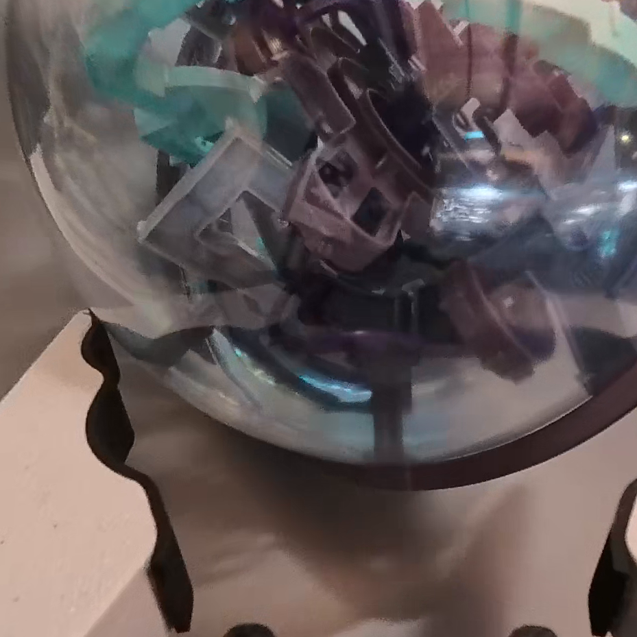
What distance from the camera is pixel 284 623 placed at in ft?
0.477

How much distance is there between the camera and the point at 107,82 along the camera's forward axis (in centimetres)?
9.1

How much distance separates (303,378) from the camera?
9.8 cm

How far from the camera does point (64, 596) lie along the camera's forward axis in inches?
2.64

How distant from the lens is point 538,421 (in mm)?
94

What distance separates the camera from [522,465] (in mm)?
101

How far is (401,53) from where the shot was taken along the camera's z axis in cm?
7.6

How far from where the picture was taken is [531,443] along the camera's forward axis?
9.8cm

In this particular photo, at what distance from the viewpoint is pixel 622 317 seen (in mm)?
85
